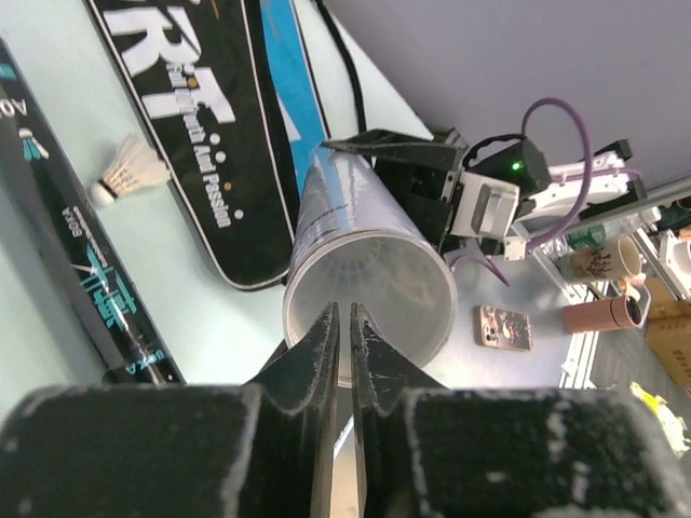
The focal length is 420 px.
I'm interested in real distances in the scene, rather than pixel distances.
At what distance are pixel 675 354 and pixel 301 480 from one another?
3.699m

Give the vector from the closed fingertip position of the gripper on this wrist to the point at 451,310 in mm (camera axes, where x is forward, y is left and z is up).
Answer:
(15, -42, -1)

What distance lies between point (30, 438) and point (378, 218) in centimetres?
14.3

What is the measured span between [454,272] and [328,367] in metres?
0.696

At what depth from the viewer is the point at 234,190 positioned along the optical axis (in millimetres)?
534

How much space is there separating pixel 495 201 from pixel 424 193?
0.275ft

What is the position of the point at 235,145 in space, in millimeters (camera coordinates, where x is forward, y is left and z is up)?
(548, 148, 153)

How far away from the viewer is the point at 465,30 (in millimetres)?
731

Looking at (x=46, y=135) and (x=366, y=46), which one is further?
(x=366, y=46)

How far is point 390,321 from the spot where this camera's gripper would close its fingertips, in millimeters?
44

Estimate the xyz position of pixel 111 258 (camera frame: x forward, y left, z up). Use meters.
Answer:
(0.407, 0.231, 0.004)

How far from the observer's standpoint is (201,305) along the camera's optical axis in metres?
0.500

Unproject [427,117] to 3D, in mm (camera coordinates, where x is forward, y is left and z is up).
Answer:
(885, -164, 305)

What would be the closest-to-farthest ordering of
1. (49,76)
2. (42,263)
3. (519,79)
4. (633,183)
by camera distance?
1. (42,263)
2. (49,76)
3. (633,183)
4. (519,79)

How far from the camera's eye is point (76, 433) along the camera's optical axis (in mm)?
32

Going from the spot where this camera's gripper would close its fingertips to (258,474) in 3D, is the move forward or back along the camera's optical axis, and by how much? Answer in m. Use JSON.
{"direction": "back", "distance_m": 0.107}

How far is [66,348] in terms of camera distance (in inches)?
16.38

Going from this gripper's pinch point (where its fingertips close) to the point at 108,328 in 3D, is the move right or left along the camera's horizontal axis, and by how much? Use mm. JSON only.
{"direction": "left", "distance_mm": 221}

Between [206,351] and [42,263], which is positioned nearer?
[42,263]

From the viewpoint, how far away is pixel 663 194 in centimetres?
73.3

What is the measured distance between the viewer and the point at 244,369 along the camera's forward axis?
0.510 m

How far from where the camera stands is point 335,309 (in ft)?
0.447

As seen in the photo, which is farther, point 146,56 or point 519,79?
point 519,79

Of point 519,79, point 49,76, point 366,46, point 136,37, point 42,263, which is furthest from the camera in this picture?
point 366,46

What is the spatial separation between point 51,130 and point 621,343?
309.1 cm

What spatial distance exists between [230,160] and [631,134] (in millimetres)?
671

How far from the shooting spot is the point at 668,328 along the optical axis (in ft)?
9.343
